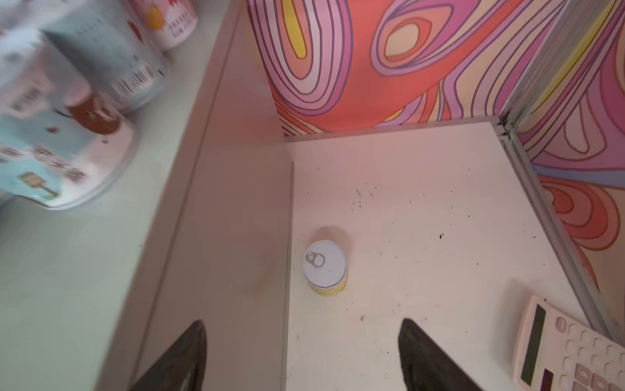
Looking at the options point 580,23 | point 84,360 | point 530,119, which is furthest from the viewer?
point 530,119

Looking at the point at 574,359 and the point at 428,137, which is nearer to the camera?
the point at 574,359

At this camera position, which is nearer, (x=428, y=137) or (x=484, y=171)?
(x=484, y=171)

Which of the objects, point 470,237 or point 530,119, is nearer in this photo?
point 470,237

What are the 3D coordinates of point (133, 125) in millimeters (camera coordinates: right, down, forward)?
(-129, -47, 168)

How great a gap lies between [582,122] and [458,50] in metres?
0.23

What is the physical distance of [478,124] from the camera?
22.63 inches

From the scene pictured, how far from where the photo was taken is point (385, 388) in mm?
363

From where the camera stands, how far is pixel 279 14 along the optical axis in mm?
438

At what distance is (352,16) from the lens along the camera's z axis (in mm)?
443

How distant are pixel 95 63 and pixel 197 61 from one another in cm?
7.2

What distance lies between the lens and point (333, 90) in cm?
55.7

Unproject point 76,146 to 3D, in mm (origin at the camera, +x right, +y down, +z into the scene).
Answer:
(-130, -25, 127)

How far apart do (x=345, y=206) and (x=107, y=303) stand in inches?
17.27

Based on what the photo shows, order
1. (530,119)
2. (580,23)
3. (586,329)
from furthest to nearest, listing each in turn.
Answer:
(530,119) → (580,23) → (586,329)

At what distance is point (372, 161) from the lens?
0.56 m

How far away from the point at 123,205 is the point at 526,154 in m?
0.73

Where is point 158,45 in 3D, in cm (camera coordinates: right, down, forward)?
(-13.9, -12.6, 21.1)

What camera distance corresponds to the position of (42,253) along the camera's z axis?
5.08 inches

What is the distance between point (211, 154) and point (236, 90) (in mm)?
96

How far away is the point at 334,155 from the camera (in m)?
0.59

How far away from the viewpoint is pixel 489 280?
416mm

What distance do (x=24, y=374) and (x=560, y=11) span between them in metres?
0.73
